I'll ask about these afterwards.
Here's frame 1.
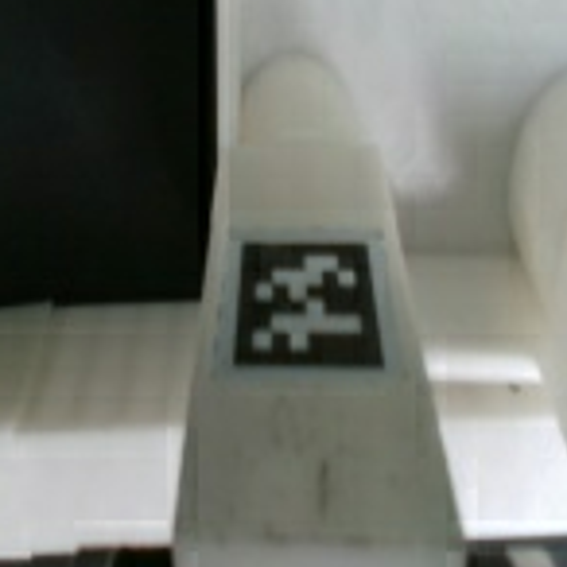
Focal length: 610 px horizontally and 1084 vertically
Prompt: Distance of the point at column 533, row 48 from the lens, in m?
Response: about 0.142 metres

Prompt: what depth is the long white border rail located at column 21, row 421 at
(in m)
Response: about 0.134 metres

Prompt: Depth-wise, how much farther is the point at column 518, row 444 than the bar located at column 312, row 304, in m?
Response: about 0.056 metres

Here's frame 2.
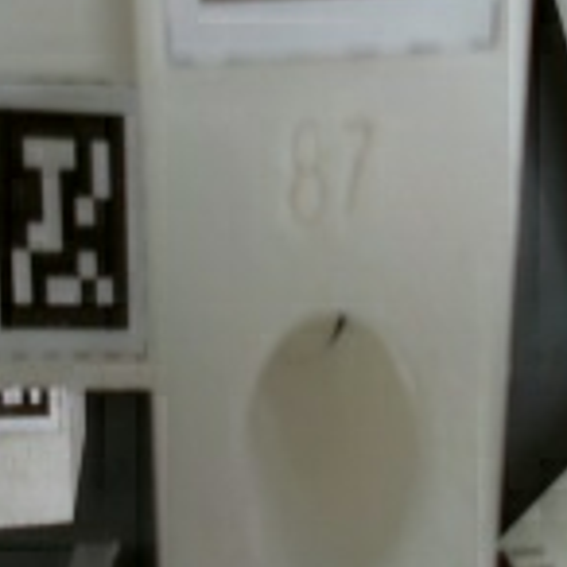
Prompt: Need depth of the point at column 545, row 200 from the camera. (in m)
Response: about 0.208 metres

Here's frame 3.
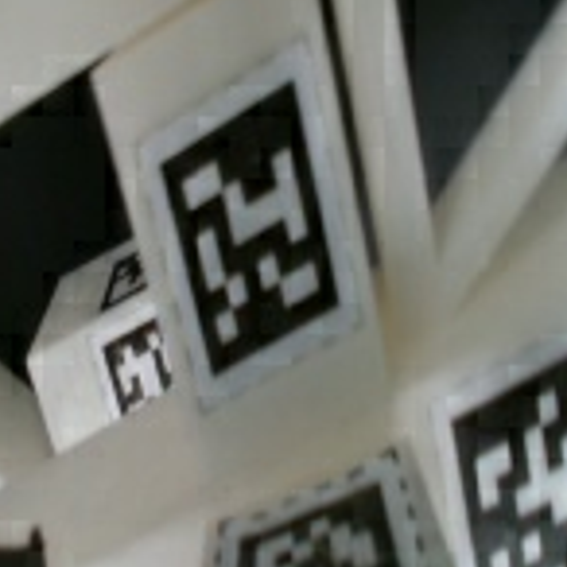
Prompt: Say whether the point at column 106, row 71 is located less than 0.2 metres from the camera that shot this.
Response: yep

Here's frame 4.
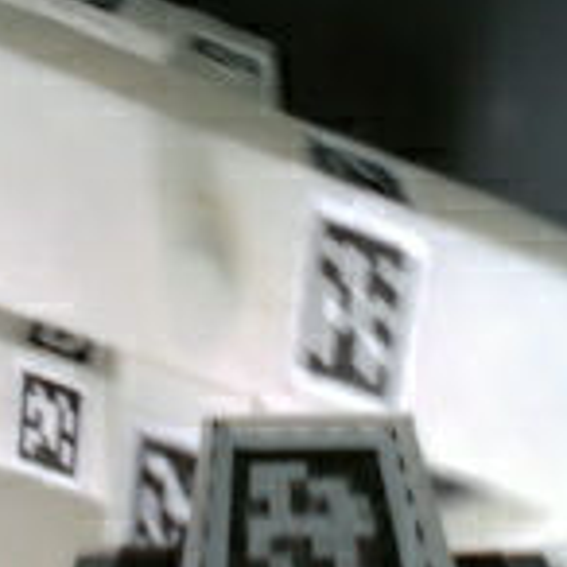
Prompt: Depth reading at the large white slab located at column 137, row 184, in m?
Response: about 0.122 metres

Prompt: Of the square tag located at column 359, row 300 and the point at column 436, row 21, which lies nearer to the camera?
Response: the square tag located at column 359, row 300

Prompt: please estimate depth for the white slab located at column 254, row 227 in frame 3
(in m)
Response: about 0.088 metres

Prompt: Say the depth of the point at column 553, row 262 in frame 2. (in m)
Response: about 0.213 metres

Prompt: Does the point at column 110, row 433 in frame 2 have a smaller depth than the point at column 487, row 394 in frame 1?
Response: nope

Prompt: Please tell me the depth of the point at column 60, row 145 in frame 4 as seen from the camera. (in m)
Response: about 0.120 metres

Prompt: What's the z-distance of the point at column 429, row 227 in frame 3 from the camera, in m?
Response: about 0.097 metres

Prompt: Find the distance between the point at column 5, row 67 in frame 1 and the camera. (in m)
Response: about 0.139 metres

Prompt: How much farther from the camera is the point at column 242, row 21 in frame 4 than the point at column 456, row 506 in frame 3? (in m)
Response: 0.119 metres

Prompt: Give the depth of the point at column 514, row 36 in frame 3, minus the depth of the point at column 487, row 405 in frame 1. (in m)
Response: 0.038 metres

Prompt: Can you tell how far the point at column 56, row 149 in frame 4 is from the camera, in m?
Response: about 0.120 metres

